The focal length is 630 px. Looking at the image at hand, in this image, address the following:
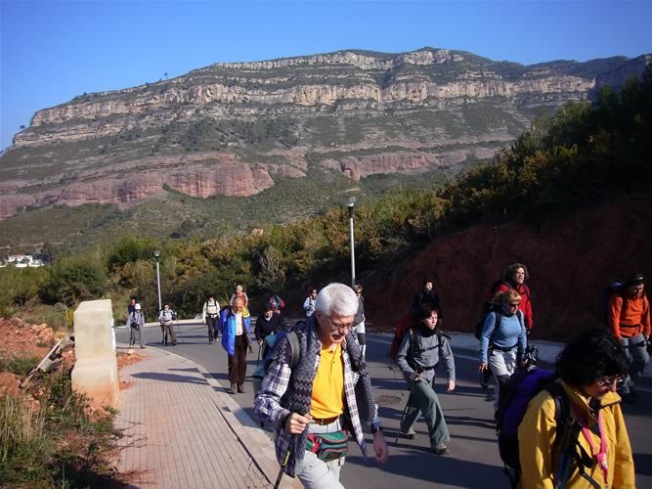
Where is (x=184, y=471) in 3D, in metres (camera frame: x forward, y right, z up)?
(6.59, -1.48, -2.37)

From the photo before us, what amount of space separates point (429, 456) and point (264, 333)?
5.17m

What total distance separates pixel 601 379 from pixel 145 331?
3407 cm

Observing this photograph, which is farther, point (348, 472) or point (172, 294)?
point (172, 294)

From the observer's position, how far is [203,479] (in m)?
6.30

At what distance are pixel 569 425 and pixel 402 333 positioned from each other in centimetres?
408

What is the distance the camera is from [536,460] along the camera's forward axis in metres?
2.88

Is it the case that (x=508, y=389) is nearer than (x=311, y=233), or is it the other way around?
(x=508, y=389)

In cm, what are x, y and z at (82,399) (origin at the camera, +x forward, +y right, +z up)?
(886, -342, -217)

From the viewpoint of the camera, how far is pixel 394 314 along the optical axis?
26844 mm

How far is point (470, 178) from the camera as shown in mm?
26812

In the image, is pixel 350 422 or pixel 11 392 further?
pixel 11 392

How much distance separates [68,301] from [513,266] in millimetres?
50800

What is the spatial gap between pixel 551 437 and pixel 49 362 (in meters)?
9.94

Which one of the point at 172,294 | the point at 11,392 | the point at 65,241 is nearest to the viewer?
the point at 11,392

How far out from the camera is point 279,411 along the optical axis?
3.54m

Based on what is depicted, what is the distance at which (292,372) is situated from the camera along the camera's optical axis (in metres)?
3.65

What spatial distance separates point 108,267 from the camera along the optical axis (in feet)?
196

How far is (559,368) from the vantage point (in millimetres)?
3137

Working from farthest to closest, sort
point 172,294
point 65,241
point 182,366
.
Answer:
1. point 65,241
2. point 172,294
3. point 182,366

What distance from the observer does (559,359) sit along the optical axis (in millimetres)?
3203

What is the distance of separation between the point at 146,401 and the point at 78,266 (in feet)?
150

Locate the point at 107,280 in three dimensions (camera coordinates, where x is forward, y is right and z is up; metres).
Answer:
(55.44, -19.23, -3.13)
